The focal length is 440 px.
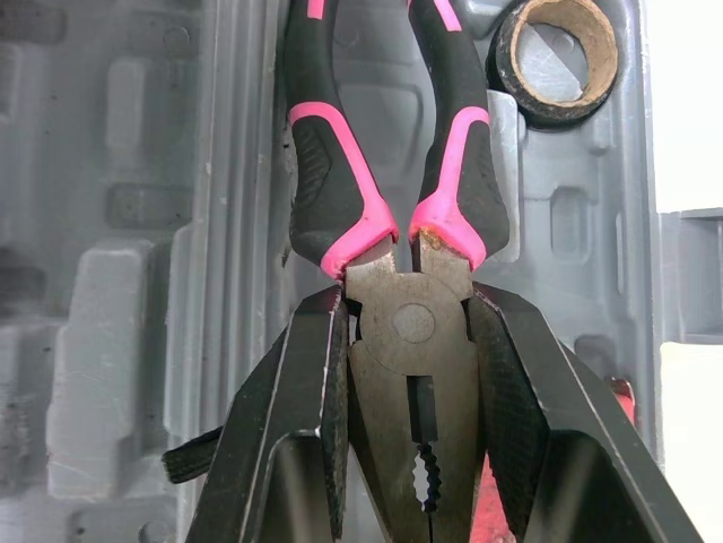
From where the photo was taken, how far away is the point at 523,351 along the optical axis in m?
0.07

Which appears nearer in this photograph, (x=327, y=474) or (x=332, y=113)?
(x=327, y=474)

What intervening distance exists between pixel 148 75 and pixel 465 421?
0.413 feet

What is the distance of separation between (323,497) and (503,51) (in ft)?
0.42

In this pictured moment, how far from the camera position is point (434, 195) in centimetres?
9.3

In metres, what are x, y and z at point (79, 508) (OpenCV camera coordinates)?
(-0.073, 0.061, 0.116)

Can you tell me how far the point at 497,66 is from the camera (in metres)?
0.13

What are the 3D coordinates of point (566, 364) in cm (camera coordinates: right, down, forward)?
(3.0, 1.3, 6.4)

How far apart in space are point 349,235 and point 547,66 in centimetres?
9.6

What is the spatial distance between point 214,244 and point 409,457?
73 millimetres

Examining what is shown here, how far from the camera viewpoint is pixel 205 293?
4.57 inches

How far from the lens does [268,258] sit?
4.62 inches

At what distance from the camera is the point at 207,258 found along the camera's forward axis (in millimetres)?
117

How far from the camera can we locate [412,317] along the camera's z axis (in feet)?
0.28

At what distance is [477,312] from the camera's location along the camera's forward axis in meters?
0.08

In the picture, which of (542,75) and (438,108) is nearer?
(438,108)

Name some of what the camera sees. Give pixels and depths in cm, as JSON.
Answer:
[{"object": "tape roll", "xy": [543, 109], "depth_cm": 13.0}]

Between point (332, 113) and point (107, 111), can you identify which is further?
point (107, 111)
